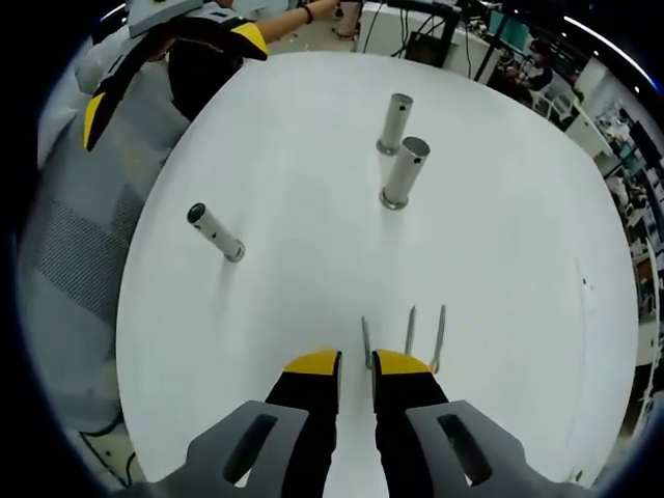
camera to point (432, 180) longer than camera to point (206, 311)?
Yep.
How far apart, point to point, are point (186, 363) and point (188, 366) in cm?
0.3 centimeters.
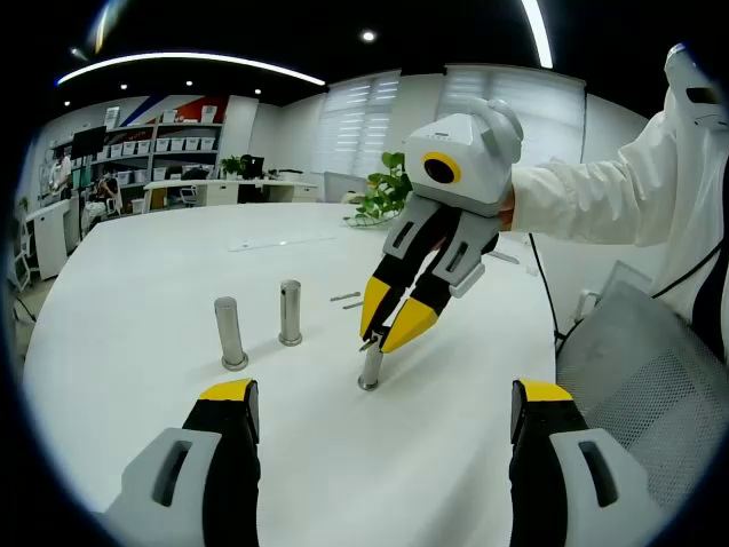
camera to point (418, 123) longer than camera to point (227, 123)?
Nope.
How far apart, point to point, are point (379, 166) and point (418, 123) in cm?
82.7 centimeters.
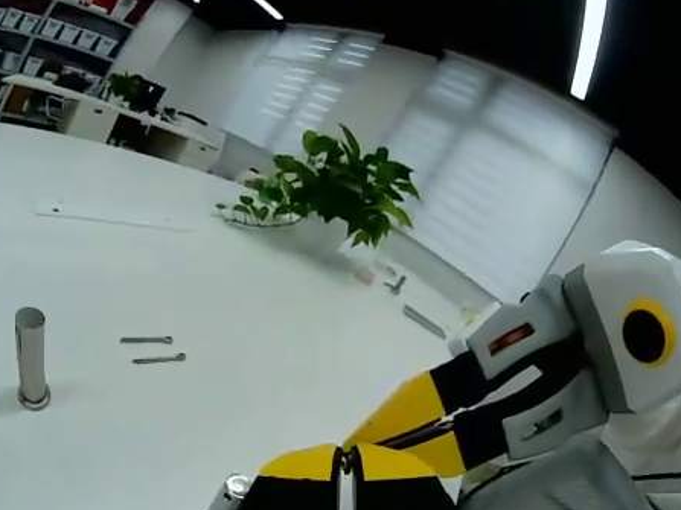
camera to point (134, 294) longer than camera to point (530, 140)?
Nope.
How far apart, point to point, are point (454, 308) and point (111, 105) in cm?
327.4 centimeters.
